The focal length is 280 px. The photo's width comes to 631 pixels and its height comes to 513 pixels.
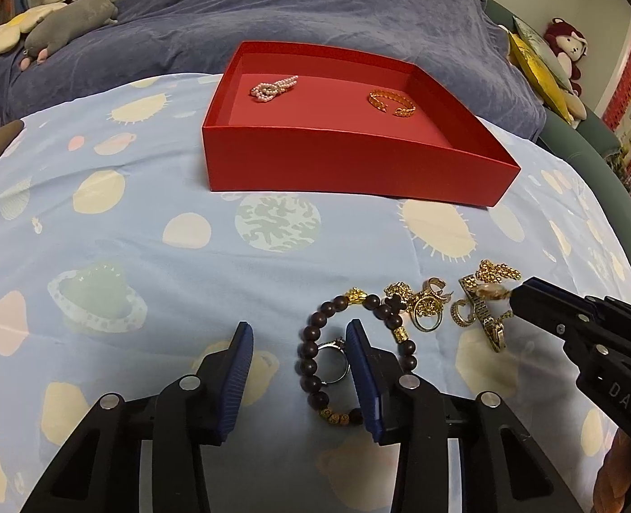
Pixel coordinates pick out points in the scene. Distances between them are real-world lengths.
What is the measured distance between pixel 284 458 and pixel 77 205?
8.14 inches

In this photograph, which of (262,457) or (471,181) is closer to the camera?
(262,457)

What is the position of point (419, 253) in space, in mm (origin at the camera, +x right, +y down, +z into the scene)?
(68, -2, 175)

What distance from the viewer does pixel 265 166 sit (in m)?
0.163

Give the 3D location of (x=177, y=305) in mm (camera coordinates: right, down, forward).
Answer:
(-68, 24, 126)

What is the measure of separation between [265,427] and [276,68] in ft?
1.237

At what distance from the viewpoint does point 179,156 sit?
0.187 meters

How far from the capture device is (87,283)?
4.63 inches

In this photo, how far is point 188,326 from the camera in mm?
121

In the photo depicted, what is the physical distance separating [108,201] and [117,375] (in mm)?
120

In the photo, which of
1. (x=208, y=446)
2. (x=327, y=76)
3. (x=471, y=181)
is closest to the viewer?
(x=208, y=446)

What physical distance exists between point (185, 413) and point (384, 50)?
0.893 meters

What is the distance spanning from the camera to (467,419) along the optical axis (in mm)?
64

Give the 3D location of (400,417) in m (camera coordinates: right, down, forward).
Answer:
(0.025, 0.045, 0.068)

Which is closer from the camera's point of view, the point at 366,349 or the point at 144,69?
the point at 366,349

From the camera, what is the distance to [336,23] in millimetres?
646

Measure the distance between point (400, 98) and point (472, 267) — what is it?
0.250 m

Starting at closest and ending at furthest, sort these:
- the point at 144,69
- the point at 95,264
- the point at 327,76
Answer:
the point at 95,264, the point at 327,76, the point at 144,69

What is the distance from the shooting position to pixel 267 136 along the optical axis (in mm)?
145

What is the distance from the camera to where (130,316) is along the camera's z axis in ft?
0.379

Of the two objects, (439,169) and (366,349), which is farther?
(439,169)

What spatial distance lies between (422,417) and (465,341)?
10.2cm

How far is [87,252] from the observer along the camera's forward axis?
0.420ft
